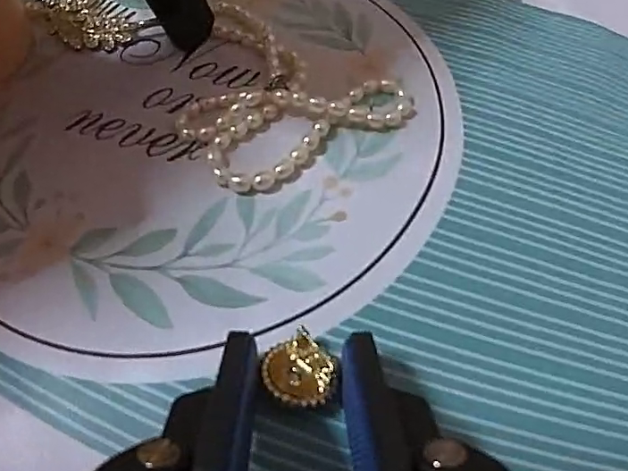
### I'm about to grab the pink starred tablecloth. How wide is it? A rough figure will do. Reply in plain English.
I can't find the pink starred tablecloth in this picture.

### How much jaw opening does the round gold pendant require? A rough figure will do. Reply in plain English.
Somewhere near 19 mm.

